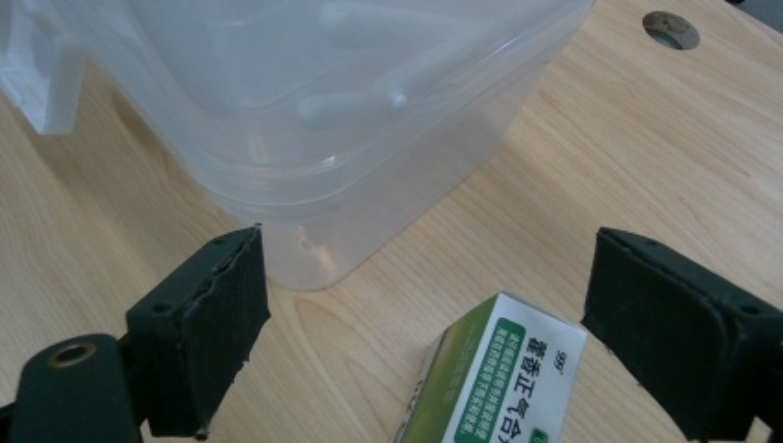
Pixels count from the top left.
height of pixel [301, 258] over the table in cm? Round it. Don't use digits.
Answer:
Three centimetres
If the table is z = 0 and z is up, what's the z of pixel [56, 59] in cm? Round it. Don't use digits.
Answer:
Six centimetres
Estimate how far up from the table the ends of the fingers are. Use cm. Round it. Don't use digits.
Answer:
Ten centimetres
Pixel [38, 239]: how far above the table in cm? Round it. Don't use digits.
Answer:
Zero centimetres
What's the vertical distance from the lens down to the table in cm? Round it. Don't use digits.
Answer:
Twenty centimetres
